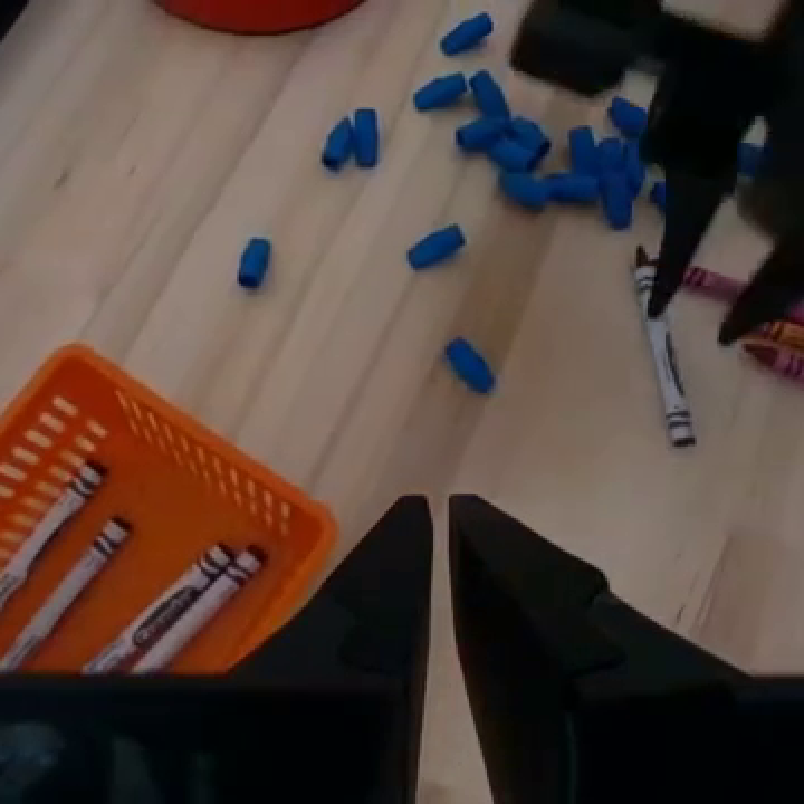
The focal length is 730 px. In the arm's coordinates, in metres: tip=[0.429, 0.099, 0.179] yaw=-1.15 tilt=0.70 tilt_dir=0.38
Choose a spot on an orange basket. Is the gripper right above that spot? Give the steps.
Orange basket: pixel (197, 499)
Going straight down, the gripper lands at: (396, 619)
Offset right in the image ≈ -0.078 m
Offset up in the image ≈ 0.044 m
Image right, in the arm's axes = (cos(yaw), sin(yaw)) = (cos(-1.15), sin(-1.15)) = (0.408, -0.913)
Image up, in the arm's axes = (-sin(yaw), cos(yaw)) = (0.913, 0.408)
Move = offset right · image right + offset up · image up = -0.078 · (0.408, -0.913) + 0.044 · (0.913, 0.408) = (0.008, 0.089) m
Goal = tip + move = (0.429, 0.099) + (0.008, 0.089) = (0.437, 0.188) m
Distance to move = √(0.008² + 0.089²) = 0.089 m
Lined up (within 0.02 m)? 0.089 ≥ 0.02, so no
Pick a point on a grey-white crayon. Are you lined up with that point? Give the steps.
Grey-white crayon: pixel (168, 606)
Going straight down, the gripper lands at: (396, 619)
Offset right in the image ≈ -0.084 m
Offset up in the image ≈ 0.003 m
Image right, in the arm's axes = (cos(yaw), sin(yaw)) = (cos(-1.15), sin(-1.15)) = (0.408, -0.913)
Image up, in the arm's axes = (-sin(yaw), cos(yaw)) = (0.913, 0.408)
Move = offset right · image right + offset up · image up = -0.084 · (0.408, -0.913) + 0.003 · (0.913, 0.408) = (-0.032, 0.078) m
Goal = tip + move = (0.429, 0.099) + (-0.032, 0.078) = (0.397, 0.177) m
Distance to move = √((-0.032)² + 0.078²) = 0.084 m
Lined up (within 0.02 m)? 0.084 ≥ 0.02, so no
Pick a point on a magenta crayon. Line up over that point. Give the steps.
Magenta crayon: pixel (793, 367)
Going straight down, the gripper lands at: (396, 619)
Offset right in the image ≈ 0.168 m
Offset up in the image ≈ 0.102 m
Image right, in the arm's axes = (cos(yaw), sin(yaw)) = (cos(-1.15), sin(-1.15)) = (0.408, -0.913)
Image up, in the arm's axes = (-sin(yaw), cos(yaw)) = (0.913, 0.408)
Move = offset right · image right + offset up · image up = 0.168 · (0.408, -0.913) + 0.102 · (0.913, 0.408) = (0.162, -0.112) m
Goal = tip + move = (0.429, 0.099) + (0.162, -0.112) = (0.591, -0.013) m
Distance to move = √(0.162² + (-0.112)²) = 0.197 m
Lined up before the move (within 0.02 m)? 0.197 ≥ 0.02, so no
